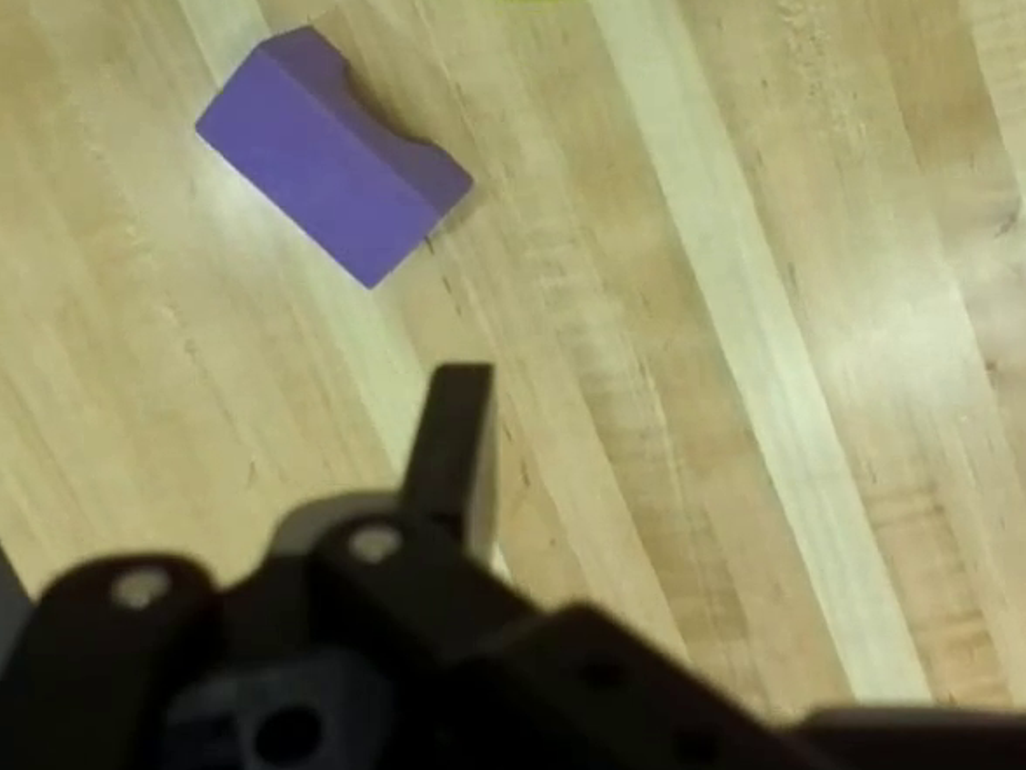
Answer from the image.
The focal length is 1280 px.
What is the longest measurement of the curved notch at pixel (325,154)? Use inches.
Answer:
3.0 in
